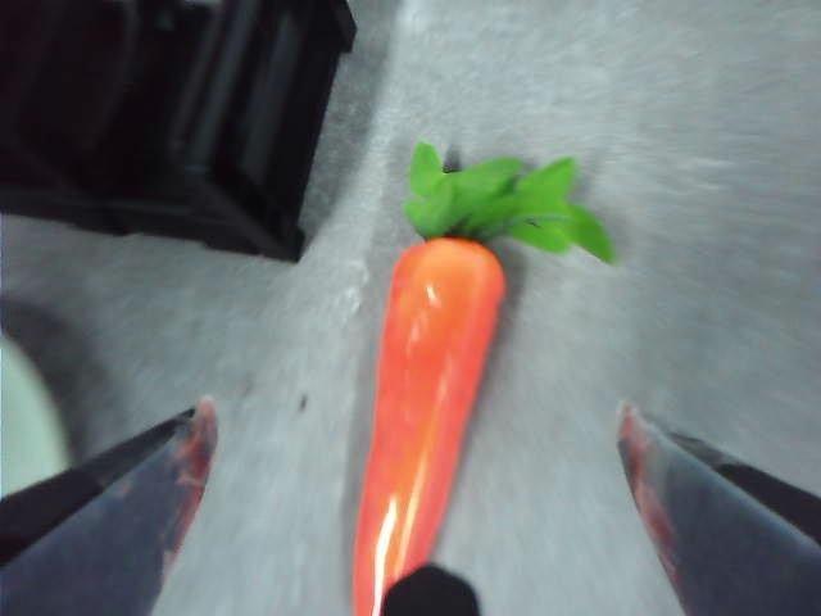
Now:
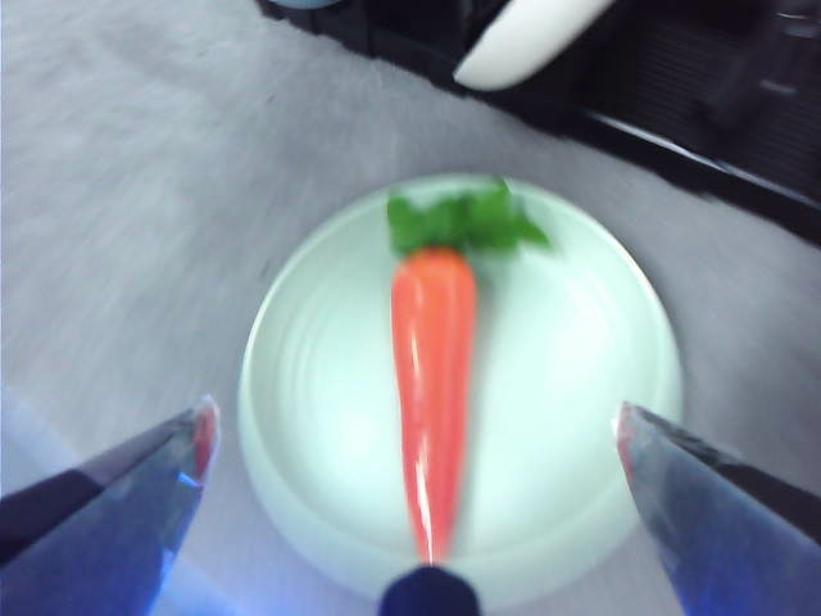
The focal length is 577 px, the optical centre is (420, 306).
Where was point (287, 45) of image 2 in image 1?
out of view
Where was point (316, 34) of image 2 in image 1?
out of view
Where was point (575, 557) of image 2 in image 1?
out of view
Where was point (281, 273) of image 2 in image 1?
out of view
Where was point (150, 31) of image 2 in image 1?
out of view
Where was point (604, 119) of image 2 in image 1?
out of view
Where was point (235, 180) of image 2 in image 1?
out of view
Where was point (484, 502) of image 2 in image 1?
out of view
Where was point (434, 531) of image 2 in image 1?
out of view
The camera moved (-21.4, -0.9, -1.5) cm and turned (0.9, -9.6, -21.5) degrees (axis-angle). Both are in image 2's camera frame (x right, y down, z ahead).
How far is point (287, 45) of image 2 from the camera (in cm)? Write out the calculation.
In image 1: out of view, so can't triangulate
Depth ≈ 38.8 cm
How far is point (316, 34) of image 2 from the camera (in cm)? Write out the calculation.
In image 1: out of view, so can't triangulate
Depth ≈ 38.2 cm
